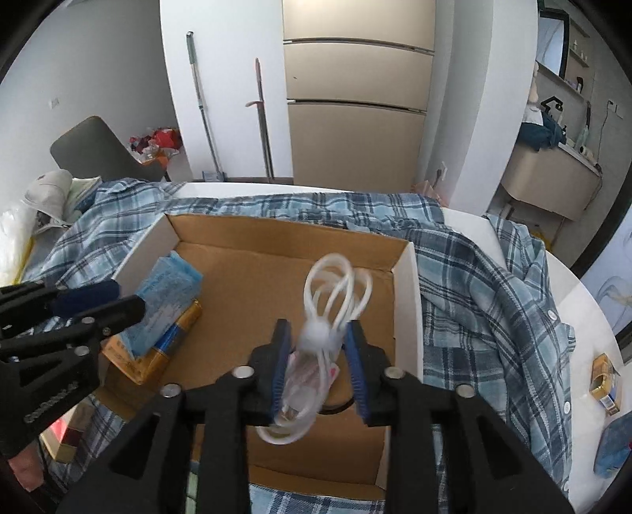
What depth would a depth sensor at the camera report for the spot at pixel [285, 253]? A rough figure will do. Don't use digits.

twenty-two centimetres

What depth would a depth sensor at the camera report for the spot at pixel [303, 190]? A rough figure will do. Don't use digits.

thirty-one centimetres

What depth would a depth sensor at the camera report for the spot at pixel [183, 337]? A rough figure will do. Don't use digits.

seventeen centimetres

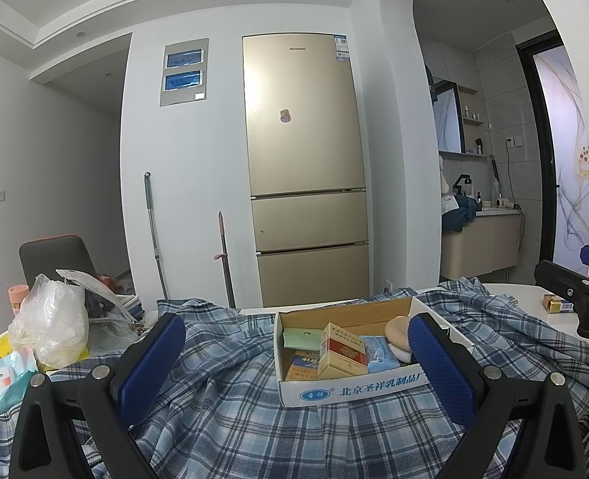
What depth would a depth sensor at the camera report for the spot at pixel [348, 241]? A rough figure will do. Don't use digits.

one hundred twenty-two centimetres

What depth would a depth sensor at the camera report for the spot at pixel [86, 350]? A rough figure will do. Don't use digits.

twenty-six centimetres

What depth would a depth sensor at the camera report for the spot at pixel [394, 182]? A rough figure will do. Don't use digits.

one hundred forty-one centimetres

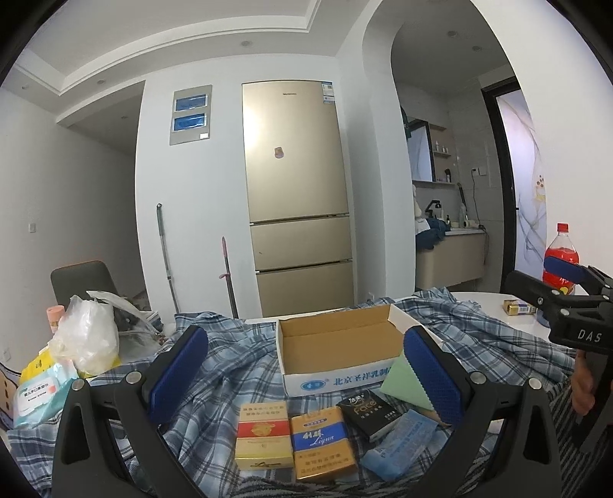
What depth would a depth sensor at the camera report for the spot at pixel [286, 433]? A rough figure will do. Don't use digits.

nineteen centimetres

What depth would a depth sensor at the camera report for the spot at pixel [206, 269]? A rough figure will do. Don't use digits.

one hundred sixty-two centimetres

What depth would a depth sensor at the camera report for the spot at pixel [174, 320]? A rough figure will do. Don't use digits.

one hundred sixty centimetres

